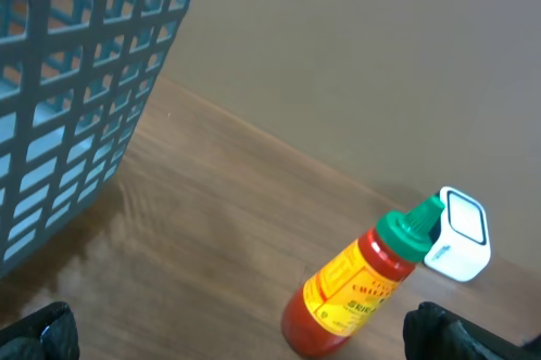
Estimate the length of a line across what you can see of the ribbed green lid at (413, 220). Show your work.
Actual size: about 4.5 cm
Endpoints: (394, 251), (429, 197)
Size in pixels = sqrt((429 - 394)^2 + (251 - 197)^2) = 64 px
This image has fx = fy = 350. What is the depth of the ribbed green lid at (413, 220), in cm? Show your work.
Distance = focal length * actual size / size in pixels = 350 * 4.5 / 64 = 24.6 cm
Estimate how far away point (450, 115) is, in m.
0.56
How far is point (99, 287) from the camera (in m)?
0.29
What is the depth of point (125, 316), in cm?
28.4
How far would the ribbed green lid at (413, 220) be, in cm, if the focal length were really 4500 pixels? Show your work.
Distance = focal length * actual size / size in pixels = 4500 * 4.5 / 64 = 316.4 cm
